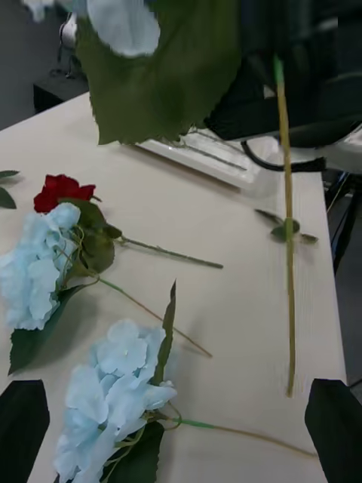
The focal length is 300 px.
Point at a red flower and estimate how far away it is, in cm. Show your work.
Position in the image: (63, 189)
Opposite edges: (38, 193), (93, 193)
Span in the image = 93 - 38 = 55 px
Physical span ≈ 8.1 cm
Depth = focal length · physical span / span in the image = 300 · 8.1 / 55 = 44.2 cm
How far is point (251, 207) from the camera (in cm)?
66.4
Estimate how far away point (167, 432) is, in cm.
31.0
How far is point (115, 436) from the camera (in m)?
0.222
